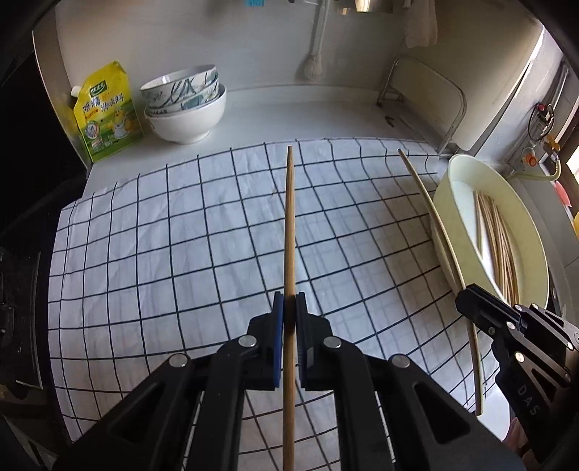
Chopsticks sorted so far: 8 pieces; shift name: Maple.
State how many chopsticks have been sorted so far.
8 pieces have been sorted so far.
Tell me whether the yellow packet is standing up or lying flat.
The yellow packet is standing upright.
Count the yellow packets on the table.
One yellow packet.
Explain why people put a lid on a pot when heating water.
A lid keeps heat and steam in, so the water boils faster.
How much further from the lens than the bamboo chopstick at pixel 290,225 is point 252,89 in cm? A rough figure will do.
21 centimetres
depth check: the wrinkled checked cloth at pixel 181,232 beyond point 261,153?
no
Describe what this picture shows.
Black robot grippers hold thin wooden sticks over a white table with a dark grid pattern, with stacked bowls and a yellow packet at the back and a white container of more sticks on the right.
